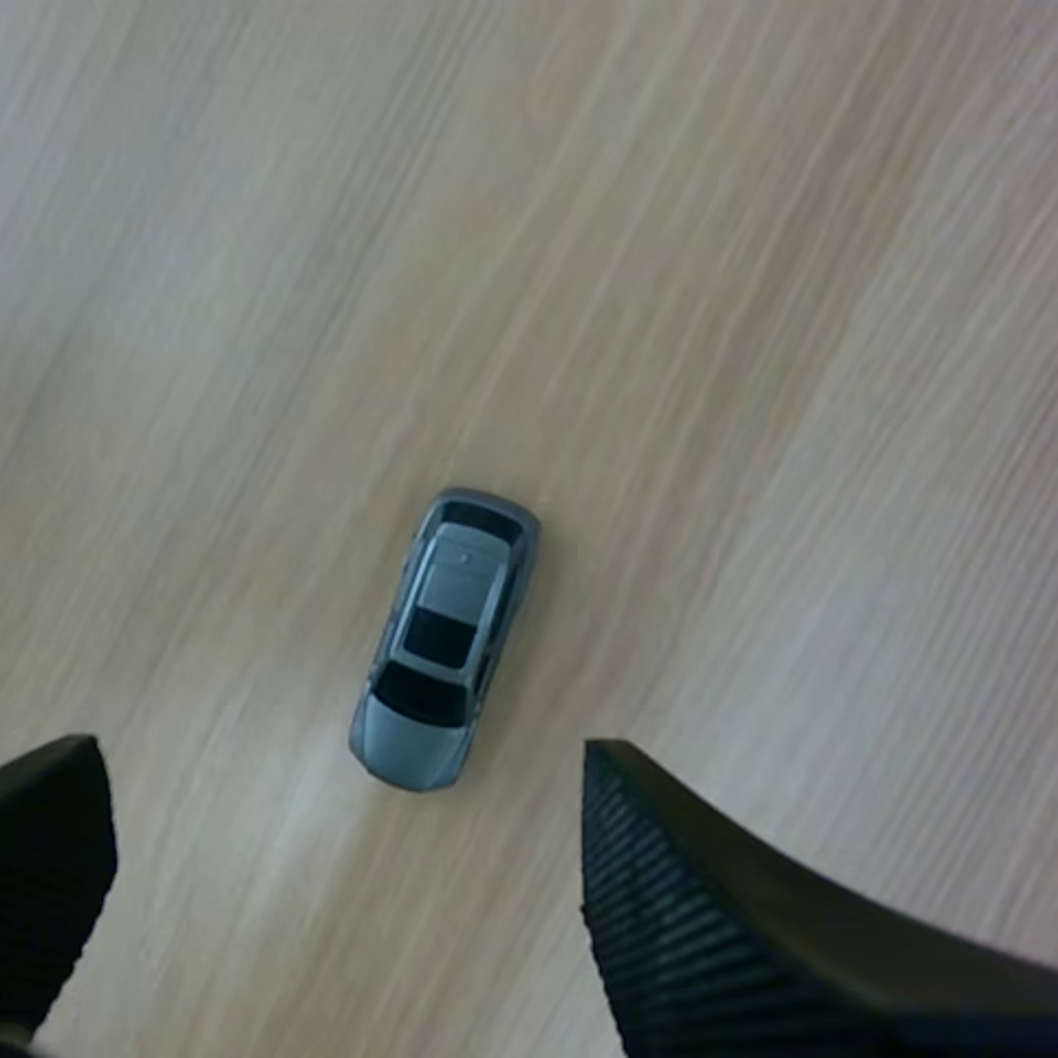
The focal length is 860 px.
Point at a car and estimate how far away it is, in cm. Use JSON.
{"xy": [448, 640], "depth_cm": 18.1}
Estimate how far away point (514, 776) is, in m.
0.202
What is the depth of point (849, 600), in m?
0.197
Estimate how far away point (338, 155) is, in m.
0.194
